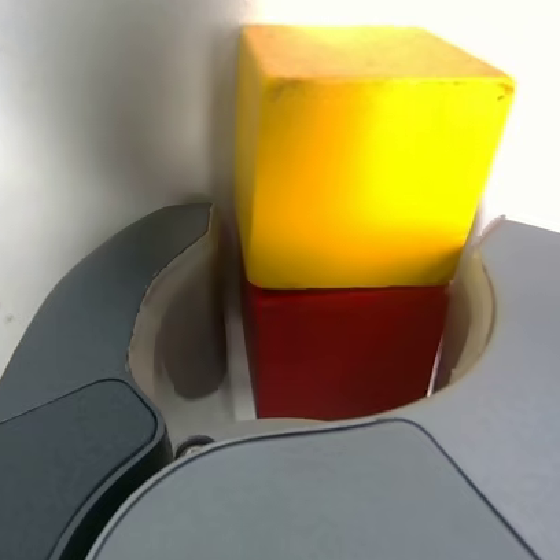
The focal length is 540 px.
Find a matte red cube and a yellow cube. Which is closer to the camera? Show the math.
Matte red cube: at (335, 354), depth ~ 10.9 cm
Yellow cube: at (369, 126), depth ~ 8.4 cm
Depths: 8.4 < 10.9
Answer: yellow cube
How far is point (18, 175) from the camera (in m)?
0.130
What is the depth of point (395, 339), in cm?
10.6
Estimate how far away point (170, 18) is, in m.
0.112
